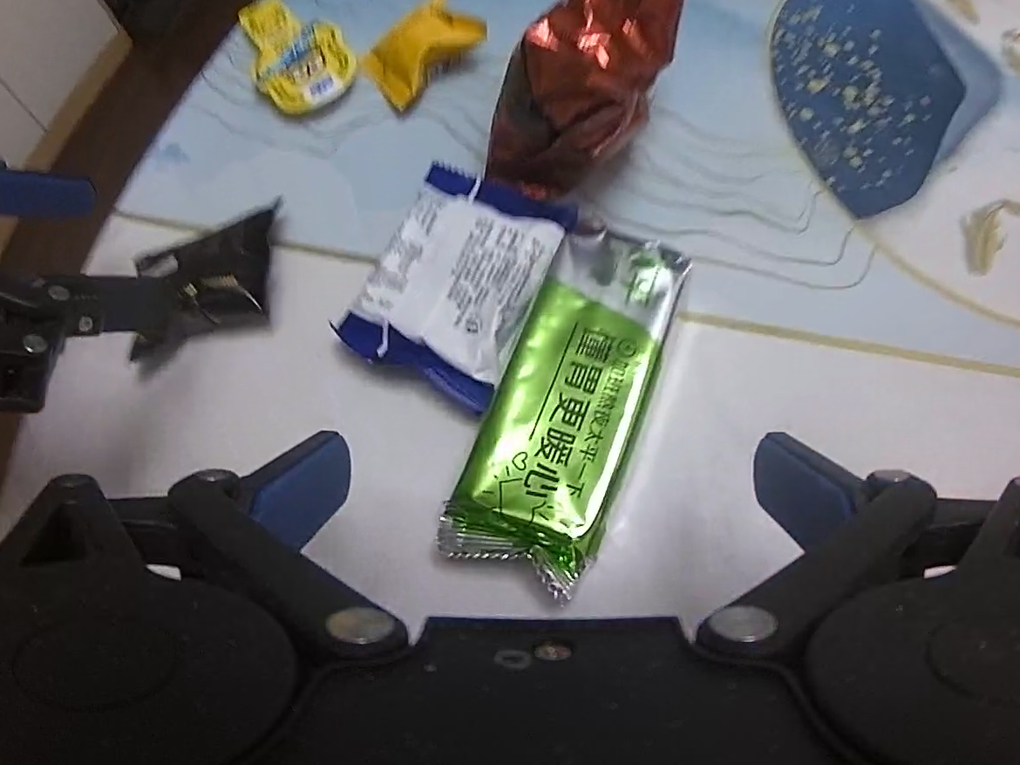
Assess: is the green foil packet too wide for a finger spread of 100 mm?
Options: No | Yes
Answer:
No
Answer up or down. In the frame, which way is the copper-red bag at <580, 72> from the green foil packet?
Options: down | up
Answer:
up
